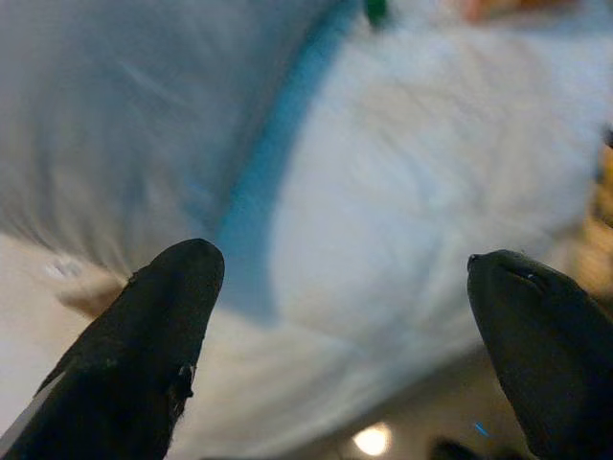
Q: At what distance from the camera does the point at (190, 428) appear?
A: Estimated at 30.5 centimetres.
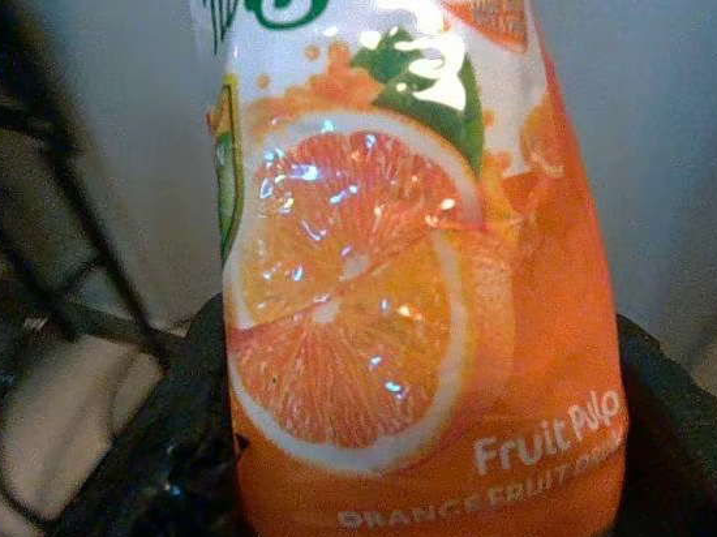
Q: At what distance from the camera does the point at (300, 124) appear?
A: Estimated at 6.1 centimetres.
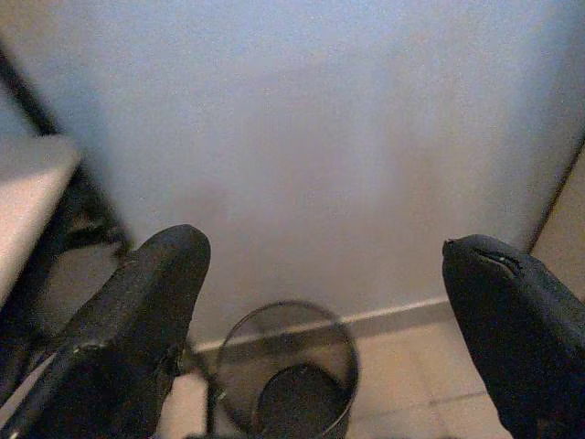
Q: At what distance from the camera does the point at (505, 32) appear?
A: Estimated at 46.5 centimetres.
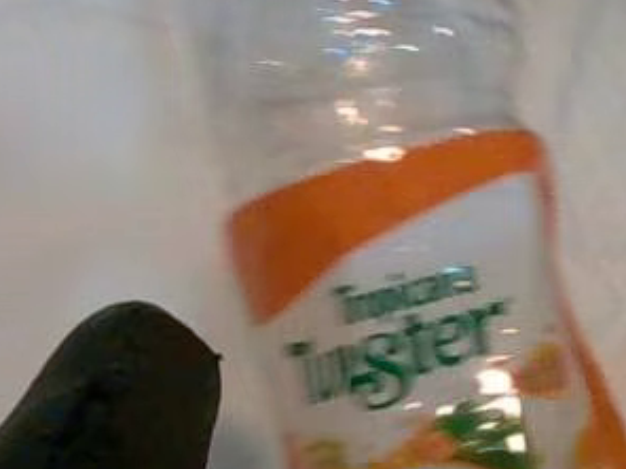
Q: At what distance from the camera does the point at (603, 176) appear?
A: Estimated at 17.7 centimetres.
